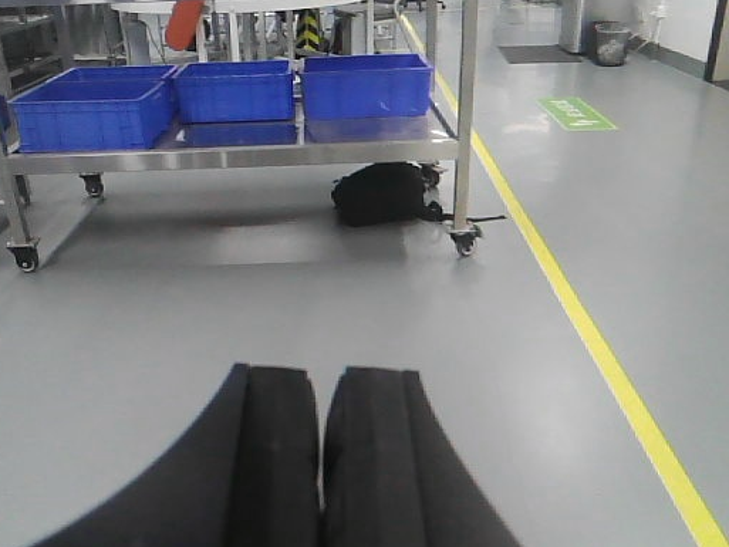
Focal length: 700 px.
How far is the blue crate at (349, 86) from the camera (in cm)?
235.4
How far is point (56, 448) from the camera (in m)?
1.508
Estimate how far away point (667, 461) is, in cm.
141.4
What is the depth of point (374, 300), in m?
2.032
